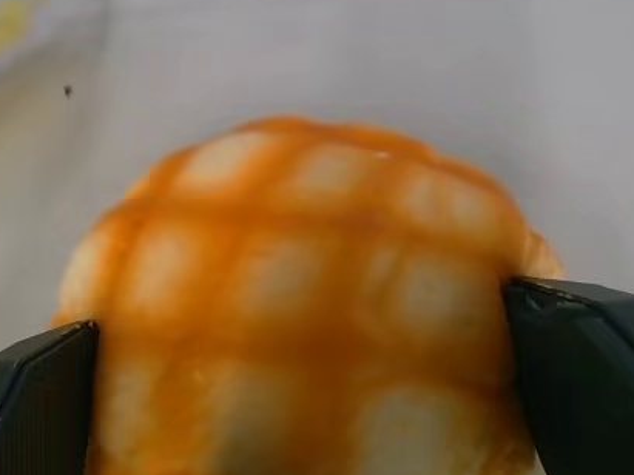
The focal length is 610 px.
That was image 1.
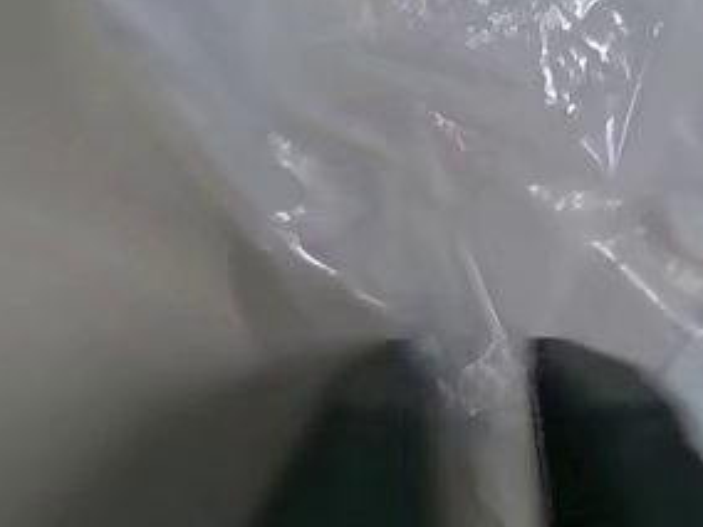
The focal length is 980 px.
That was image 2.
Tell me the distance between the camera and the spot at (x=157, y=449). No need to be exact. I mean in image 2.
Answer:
91 mm from the camera.
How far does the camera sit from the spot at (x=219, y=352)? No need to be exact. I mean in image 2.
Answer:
Approximately 95 mm.
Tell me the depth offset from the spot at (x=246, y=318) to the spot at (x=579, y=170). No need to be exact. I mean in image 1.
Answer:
Depth difference is 60 mm.
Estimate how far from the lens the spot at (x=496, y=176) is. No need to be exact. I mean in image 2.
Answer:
Depth: 111 mm.
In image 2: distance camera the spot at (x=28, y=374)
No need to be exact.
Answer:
90 mm, roughly.
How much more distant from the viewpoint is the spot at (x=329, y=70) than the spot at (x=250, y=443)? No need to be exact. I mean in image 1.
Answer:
81 mm farther.
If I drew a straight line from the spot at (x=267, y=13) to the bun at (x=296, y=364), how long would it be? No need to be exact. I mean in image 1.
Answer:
Roughly 115 mm in a straight line.
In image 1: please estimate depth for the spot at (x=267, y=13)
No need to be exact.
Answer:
It's roughly 164 mm from the lens.
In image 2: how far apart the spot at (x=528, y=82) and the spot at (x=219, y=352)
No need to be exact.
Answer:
Looks like 49 mm.
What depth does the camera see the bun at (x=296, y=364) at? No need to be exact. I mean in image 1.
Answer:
It's about 78 mm away.
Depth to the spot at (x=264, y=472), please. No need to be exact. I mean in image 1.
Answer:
Close to 75 mm.
